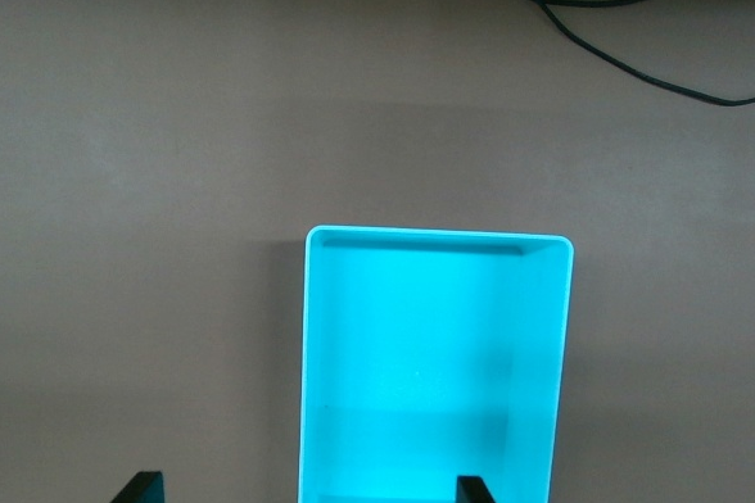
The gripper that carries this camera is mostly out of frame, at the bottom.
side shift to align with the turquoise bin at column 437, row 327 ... Right by 11.5 cm
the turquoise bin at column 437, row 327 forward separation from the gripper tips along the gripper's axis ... 39.3 cm
